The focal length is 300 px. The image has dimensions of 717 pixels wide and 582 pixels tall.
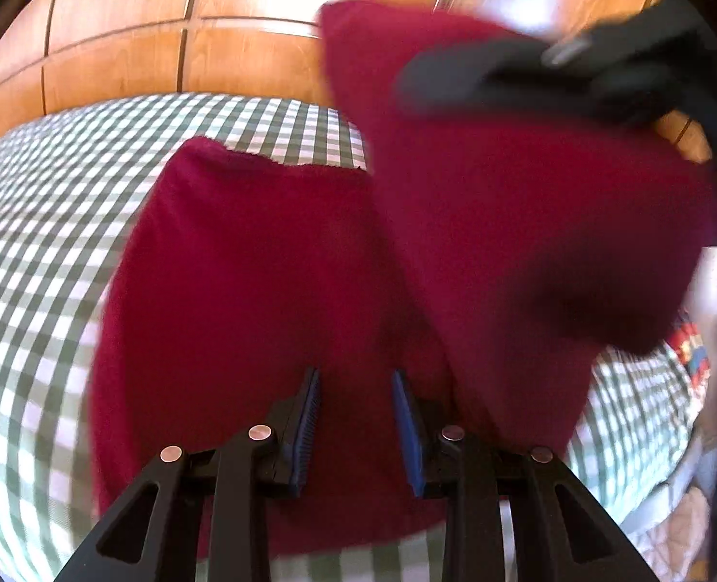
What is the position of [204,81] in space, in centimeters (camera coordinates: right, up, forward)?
(-25.9, 36.2, 36.3)

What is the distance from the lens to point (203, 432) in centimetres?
10.5

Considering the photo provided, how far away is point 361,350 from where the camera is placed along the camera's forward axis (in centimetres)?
14.4

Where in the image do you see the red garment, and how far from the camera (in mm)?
[241,291], 147 mm

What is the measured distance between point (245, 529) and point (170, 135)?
0.37 m

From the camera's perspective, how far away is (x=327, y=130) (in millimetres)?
342

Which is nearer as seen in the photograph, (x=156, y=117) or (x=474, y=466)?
(x=474, y=466)

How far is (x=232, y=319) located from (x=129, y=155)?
256mm

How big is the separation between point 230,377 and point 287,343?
0.03 metres

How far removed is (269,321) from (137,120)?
372 millimetres

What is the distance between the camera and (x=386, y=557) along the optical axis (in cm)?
9.9

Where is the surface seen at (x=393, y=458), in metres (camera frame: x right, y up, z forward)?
(0.016, -0.074, 0.115)

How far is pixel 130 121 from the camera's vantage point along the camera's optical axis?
0.26 meters

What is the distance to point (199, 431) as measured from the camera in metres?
0.10

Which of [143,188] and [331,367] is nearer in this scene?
[331,367]

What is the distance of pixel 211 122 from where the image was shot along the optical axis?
295mm

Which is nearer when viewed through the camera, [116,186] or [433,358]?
[433,358]

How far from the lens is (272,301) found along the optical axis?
5.90 inches

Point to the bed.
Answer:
(34, 253)
